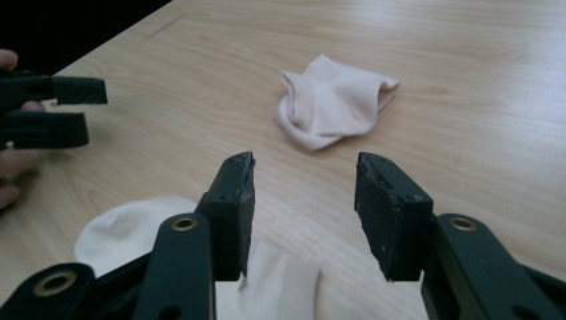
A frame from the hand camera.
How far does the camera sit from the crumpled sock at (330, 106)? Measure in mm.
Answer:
about 224 millimetres
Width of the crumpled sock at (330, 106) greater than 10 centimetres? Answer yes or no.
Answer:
no
